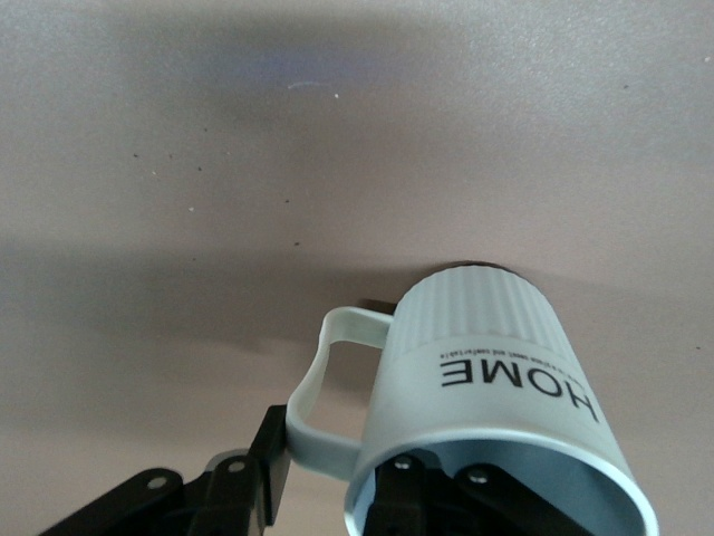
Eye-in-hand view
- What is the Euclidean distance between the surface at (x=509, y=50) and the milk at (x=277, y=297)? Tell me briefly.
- I'd need a view that shows the milk, and this one doesn't.
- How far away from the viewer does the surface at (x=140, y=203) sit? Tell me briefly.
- Close to 18.8 cm.
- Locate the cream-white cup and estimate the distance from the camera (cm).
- (x=491, y=335), 14.7 cm
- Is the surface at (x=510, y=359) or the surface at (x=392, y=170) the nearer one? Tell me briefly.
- The surface at (x=510, y=359).
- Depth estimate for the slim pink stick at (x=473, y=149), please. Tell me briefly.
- I don't see any slim pink stick in this image.
